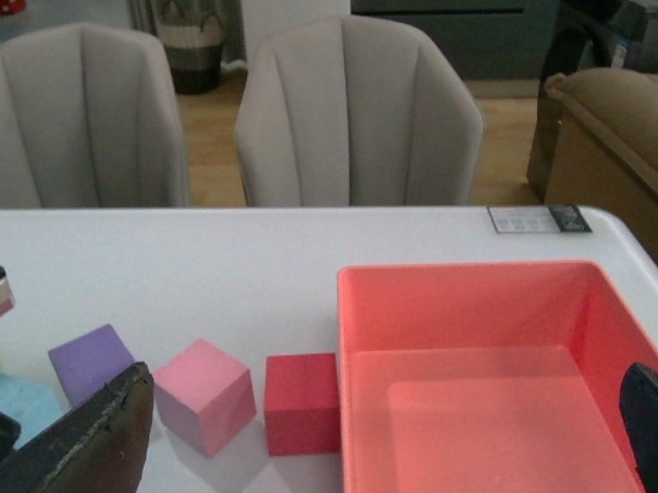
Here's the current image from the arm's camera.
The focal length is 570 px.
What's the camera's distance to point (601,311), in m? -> 0.519m
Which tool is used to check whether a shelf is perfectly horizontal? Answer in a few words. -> A spirit level
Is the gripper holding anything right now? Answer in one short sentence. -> No, its dark fingers are apart with nothing gripped between them.
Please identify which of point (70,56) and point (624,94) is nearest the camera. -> point (70,56)
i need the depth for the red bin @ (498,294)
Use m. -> 0.549m
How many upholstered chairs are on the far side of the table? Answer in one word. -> Two
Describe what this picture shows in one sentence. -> Seen from a gripper's camera, a white table holds several colourful blocks beside an empty coral-red plastic container, with grey padded seats behind it.
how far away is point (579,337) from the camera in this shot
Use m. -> 0.564m
